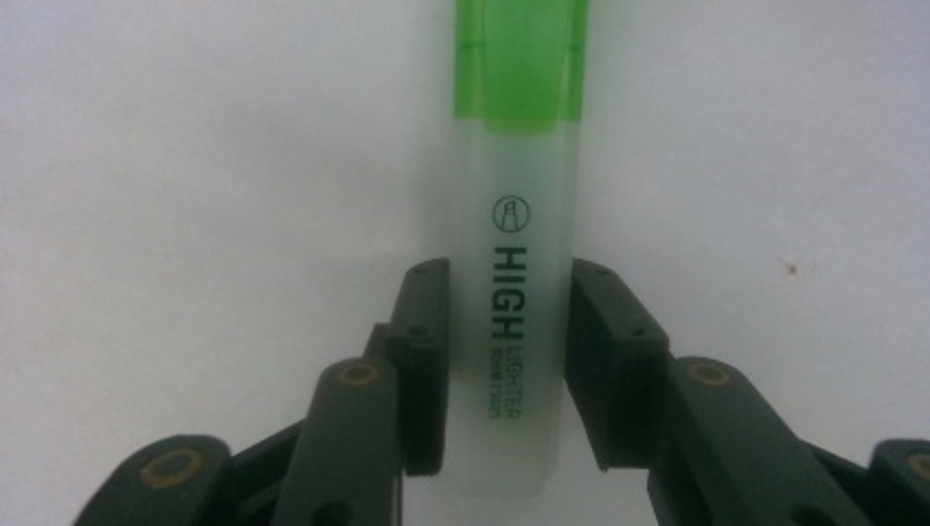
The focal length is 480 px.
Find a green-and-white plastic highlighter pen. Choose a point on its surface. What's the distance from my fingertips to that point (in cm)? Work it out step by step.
Where the fingertips would meet: at (501, 290), depth ≈ 11.2 cm
Green-and-white plastic highlighter pen: at (520, 36), depth ≈ 7.7 cm
Ahead = object depth - fingertip depth = 7.7 - 11.2 = -3.5 cm
Right of the fingertips ≈ 0.0 cm
Down from the fingertips ≈ -4.3 cm
Straight-line distance = sqrt(ahead^2 + right^2 + down^2) = sqrt((-3.5)^2 + 0.0^2 + (-4.3)^2) = 5.5 cm
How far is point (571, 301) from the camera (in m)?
0.09
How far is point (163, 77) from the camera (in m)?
0.11
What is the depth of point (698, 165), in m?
0.12
